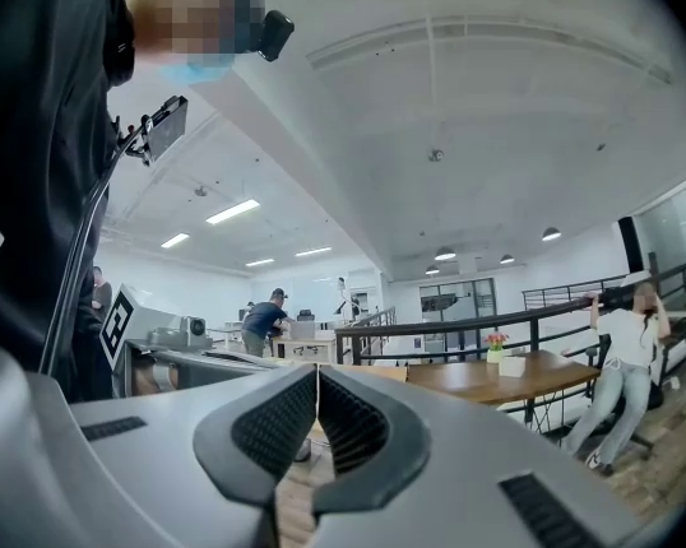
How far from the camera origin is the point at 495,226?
598.7 centimetres

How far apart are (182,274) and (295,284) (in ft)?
13.506

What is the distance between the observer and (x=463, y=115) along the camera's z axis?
216.4 cm

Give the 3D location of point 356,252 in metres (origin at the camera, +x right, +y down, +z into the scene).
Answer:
(0.485, -0.754, 6.882)

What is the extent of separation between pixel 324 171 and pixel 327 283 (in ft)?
18.104

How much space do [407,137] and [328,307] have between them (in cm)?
541.7

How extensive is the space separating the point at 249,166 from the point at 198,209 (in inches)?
82.29

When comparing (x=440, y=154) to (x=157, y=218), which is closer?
(x=440, y=154)

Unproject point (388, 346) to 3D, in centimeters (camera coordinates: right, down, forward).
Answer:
(120.2, 187.4, 484.8)

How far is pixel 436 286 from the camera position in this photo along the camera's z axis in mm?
8600

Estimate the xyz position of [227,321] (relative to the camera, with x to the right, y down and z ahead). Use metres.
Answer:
(-4.588, 1.949, 6.777)

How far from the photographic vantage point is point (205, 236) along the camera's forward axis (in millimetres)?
5164

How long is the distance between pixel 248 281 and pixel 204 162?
6.305 m

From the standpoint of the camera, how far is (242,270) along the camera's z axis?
7.196 metres

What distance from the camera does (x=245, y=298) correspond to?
306.27 inches

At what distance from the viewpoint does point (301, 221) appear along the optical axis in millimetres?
5220

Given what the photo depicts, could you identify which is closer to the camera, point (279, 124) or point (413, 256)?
point (279, 124)

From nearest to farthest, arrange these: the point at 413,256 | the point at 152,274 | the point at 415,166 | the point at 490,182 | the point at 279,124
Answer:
the point at 279,124
the point at 415,166
the point at 490,182
the point at 152,274
the point at 413,256

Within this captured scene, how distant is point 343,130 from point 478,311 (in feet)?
29.522

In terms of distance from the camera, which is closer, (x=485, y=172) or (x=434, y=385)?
(x=434, y=385)

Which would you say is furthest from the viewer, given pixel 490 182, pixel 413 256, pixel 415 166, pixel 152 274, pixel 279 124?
pixel 413 256

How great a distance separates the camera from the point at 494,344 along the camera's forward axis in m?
1.070

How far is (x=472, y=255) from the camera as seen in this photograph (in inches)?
265.23
